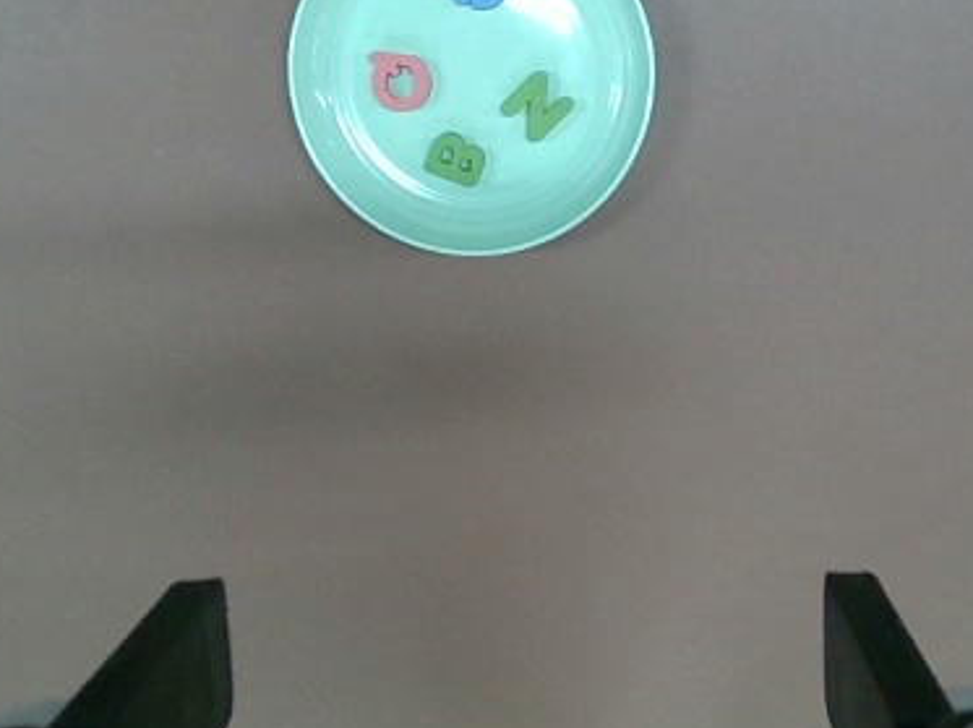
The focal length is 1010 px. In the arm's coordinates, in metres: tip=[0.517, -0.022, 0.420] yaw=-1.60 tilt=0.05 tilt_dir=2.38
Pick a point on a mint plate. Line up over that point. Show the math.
Mint plate: pixel (340, 131)
Spot straight below the gripper: (593, 214)
Error right in the image ≈ -0.140 m
Error up in the image ≈ 0.051 m
Image right, in the arm's axes = (cos(yaw), sin(yaw)) = (cos(-1.60), sin(-1.60)) = (-0.029, -1.000)
Image up, in the arm's axes = (-sin(yaw), cos(yaw)) = (1.000, -0.029)
Move = error right · image right + error up · image up = -0.140 · (-0.029, -1.000) + 0.051 · (1.000, -0.029) = (0.055, 0.139) m
New position = tip + move = (0.517, -0.022) + (0.055, 0.139) = (0.572, 0.117) m
Length of the move = √(0.055² + 0.139²) = 0.149 m
Lined up already (within 0.02 m)? 0.149 ≥ 0.02, so no
